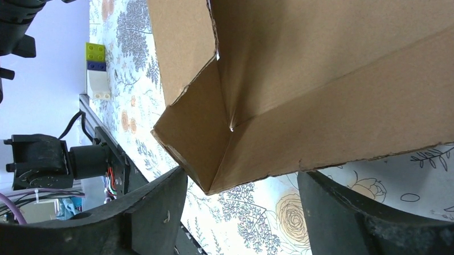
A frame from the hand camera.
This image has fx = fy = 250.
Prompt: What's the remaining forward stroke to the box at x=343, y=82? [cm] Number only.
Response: 3

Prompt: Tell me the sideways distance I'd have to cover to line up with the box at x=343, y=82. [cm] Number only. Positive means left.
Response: -6

